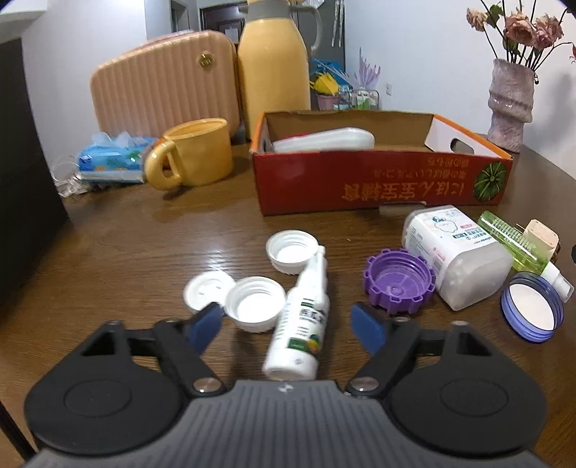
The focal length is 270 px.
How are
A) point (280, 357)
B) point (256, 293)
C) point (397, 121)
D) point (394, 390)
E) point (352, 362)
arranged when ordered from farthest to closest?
point (397, 121)
point (256, 293)
point (352, 362)
point (280, 357)
point (394, 390)

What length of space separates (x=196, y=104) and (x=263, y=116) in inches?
6.12

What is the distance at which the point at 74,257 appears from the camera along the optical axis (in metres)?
0.252

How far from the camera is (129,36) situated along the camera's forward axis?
1701 mm

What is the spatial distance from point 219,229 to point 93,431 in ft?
0.813

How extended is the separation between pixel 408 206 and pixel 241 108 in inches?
14.82

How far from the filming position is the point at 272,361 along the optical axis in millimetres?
131

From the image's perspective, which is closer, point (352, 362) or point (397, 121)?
point (352, 362)

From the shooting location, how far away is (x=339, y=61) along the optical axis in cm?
247.0

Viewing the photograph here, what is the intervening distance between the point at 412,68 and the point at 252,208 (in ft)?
5.189

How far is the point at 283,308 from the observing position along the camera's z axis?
0.537 feet

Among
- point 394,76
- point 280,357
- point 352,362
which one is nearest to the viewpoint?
point 280,357

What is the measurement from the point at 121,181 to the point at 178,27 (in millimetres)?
4012

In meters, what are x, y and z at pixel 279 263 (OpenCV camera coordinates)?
(-0.006, 0.018, 0.207)

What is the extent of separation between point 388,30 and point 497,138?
1.489 m

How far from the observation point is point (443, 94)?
3.368 ft

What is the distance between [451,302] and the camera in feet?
0.536

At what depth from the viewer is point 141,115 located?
42.8 centimetres

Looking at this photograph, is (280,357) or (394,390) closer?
(394,390)

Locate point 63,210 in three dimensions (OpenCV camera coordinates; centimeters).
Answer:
(-36.4, -4.9, 32.4)

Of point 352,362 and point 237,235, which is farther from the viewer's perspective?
point 237,235

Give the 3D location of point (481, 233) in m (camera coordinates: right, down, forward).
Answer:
(0.154, -0.005, 0.173)

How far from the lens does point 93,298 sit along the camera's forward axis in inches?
7.95
